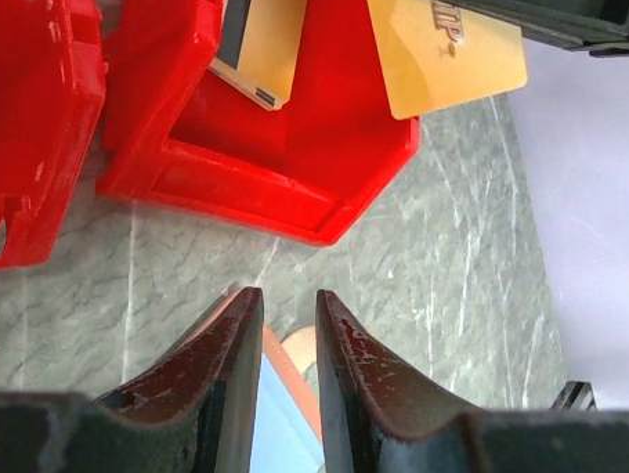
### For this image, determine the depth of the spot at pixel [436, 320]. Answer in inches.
about 15.3 in

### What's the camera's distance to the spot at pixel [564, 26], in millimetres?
about 192 mm

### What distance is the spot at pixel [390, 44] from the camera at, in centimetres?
about 20.4 cm

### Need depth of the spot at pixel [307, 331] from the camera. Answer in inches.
about 11.2 in

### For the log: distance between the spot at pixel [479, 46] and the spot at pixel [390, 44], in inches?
about 1.3 in

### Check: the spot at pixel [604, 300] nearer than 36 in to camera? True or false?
true

